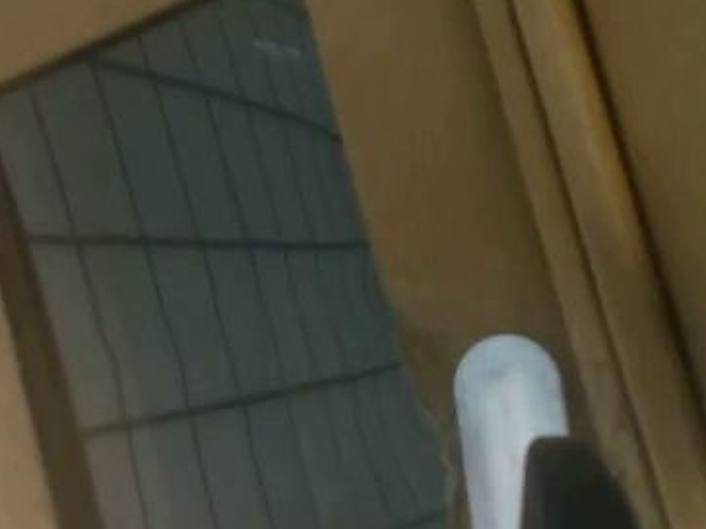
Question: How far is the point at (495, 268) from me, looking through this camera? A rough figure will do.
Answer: ~177 mm

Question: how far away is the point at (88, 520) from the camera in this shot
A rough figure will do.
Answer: ~223 mm

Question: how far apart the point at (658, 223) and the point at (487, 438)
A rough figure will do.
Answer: ~40 mm

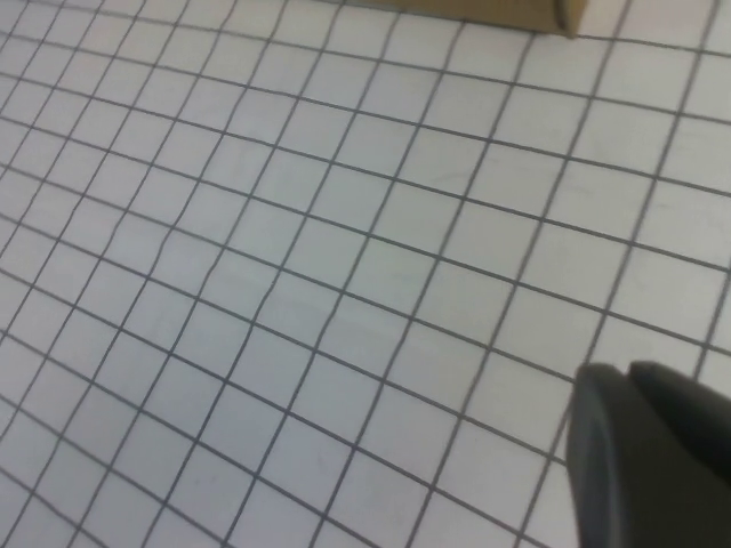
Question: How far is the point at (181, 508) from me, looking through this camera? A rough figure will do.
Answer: ~404 mm

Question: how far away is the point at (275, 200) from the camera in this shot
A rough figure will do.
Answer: ~456 mm

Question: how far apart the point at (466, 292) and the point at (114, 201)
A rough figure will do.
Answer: ~282 mm

